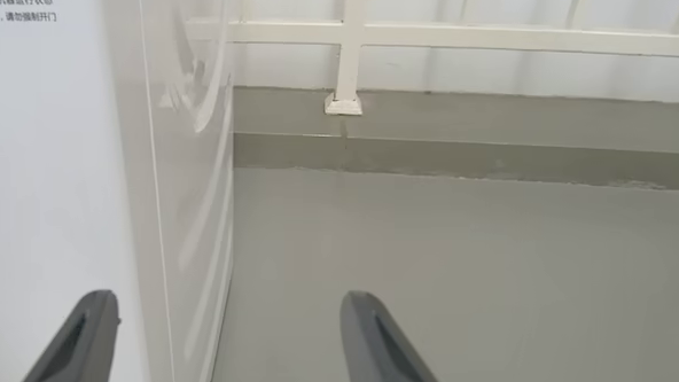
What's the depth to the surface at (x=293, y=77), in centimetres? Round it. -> 125
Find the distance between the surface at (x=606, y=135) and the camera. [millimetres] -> 1179
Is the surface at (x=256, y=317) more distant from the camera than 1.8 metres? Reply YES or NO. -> NO
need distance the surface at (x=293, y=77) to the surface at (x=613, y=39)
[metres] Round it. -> 0.59
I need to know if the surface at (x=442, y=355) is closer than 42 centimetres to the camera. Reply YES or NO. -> NO
